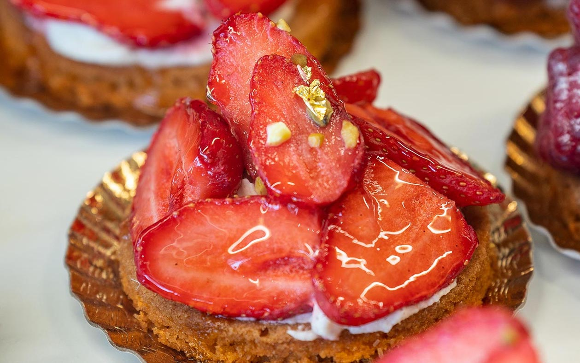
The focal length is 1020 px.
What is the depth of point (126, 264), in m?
0.229
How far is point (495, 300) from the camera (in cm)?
22.4
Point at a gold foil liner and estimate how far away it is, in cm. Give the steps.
Position in the image: (120, 309)
Opposite edges: (68, 264), (531, 257)
Size in the image = √((531 - 68)² + (264 - 257)²) = 463 px
Physical size ≈ 10.8 cm
Distance = focal length · physical size / size in the image = 1020 · 10.8 / 463 = 23.8 cm
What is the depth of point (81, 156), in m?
0.303
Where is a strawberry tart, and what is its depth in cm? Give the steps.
Position in the image: (299, 213)
Opposite edges: (140, 184), (494, 251)
Size in the image = √((494 - 140)² + (251 - 184)²) = 360 px
Physical size ≈ 7.3 cm
Distance = focal length · physical size / size in the image = 1020 · 7.3 / 360 = 20.7 cm
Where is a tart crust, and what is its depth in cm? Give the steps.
Position in the image: (273, 337)
Opposite edges: (143, 326), (483, 297)
Size in the image = √((483 - 143)² + (326 - 297)²) = 341 px
Physical size ≈ 7.0 cm
Distance = focal length · physical size / size in the image = 1020 · 7.0 / 341 = 20.9 cm
